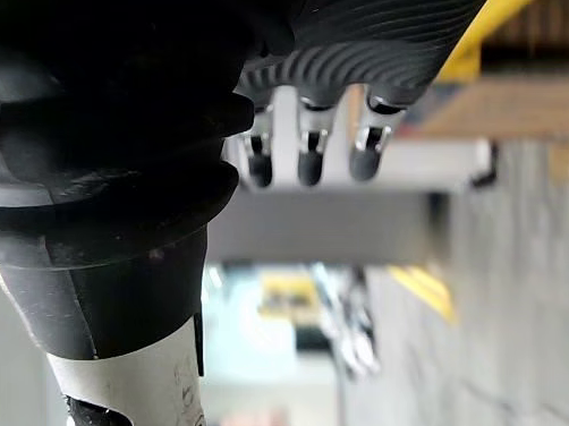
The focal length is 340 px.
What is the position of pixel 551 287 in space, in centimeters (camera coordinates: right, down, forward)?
(75.7, 21.2, 101.7)

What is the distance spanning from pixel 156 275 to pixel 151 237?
0.038 feet

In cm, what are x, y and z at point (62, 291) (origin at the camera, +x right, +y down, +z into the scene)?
(-3.9, 1.4, 5.8)

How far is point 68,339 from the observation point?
0.202 ft

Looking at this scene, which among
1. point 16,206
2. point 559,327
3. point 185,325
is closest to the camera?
point 16,206

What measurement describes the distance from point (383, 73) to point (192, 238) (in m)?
0.066

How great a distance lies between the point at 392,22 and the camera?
2.81 inches

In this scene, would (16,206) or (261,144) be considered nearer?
(16,206)

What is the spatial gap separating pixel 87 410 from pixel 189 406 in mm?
22

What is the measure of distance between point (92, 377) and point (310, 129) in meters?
0.125

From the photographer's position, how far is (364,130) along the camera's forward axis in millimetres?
154

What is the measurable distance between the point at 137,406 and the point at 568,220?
118.4 centimetres

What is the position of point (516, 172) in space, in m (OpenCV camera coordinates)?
(0.741, -0.128, 1.150)

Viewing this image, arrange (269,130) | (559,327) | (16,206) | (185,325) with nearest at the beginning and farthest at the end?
(16,206) < (185,325) < (269,130) < (559,327)

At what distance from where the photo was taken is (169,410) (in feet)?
0.245

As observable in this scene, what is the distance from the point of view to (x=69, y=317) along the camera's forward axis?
0.060 metres

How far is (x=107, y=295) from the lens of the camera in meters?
0.060

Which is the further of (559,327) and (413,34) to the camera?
(559,327)

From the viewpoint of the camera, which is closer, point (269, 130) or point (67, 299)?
point (67, 299)

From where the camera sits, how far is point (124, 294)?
0.061 metres

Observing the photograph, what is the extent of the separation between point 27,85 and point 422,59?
81 mm

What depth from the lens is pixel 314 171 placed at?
0.192 metres

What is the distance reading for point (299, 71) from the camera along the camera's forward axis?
89 millimetres
